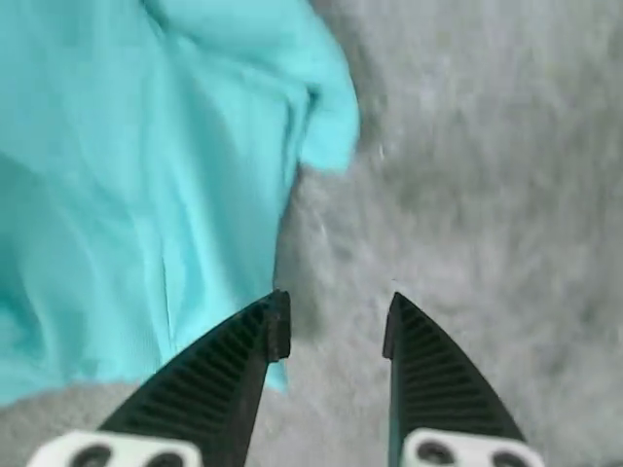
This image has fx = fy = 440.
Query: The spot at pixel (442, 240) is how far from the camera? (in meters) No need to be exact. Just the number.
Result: 0.17
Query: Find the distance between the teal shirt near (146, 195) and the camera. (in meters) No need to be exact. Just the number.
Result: 0.17
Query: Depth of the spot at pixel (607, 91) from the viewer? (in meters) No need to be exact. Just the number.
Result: 0.15
